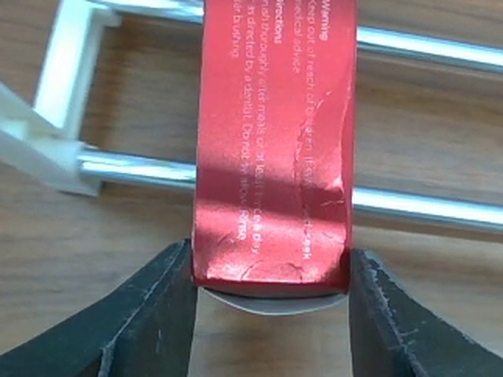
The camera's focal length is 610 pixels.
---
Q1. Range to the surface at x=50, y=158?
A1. 18.3 centimetres

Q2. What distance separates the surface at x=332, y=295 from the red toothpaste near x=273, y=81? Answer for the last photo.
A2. 5.4 centimetres

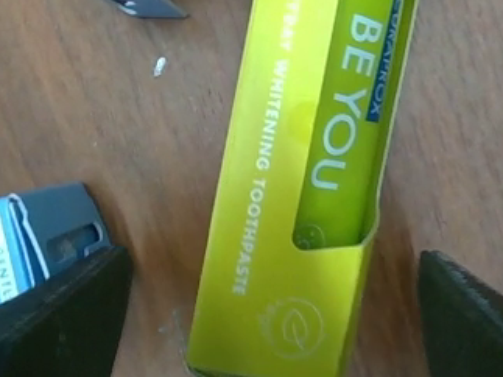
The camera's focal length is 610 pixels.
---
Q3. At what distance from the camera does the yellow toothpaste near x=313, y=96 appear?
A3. 12.4 centimetres

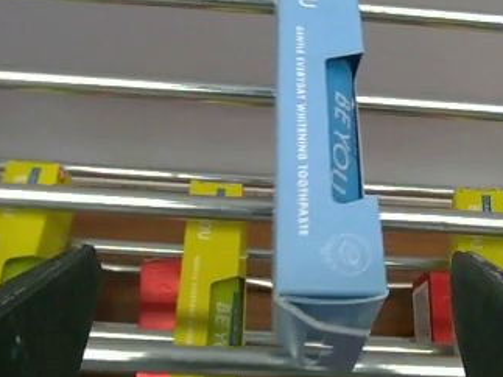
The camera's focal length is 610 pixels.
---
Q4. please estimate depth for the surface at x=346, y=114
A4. 21.5 centimetres

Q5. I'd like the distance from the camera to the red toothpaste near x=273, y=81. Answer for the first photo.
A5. 14.9 centimetres

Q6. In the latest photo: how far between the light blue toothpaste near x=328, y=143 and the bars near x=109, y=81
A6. 11.2 centimetres

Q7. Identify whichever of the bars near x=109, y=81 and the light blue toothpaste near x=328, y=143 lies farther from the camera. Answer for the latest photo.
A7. the bars

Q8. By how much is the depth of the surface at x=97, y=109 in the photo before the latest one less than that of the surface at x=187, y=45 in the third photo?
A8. 35.8 centimetres

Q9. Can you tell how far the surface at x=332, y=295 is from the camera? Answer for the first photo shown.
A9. 14.4 centimetres

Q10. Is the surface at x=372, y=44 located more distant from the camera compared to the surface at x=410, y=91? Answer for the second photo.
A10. no

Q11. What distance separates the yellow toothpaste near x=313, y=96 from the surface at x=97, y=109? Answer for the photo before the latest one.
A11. 7.0 centimetres

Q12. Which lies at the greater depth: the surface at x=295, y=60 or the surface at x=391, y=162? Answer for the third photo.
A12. the surface at x=391, y=162

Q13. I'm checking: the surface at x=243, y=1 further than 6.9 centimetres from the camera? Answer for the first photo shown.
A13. yes

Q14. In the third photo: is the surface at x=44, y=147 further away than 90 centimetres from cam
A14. no

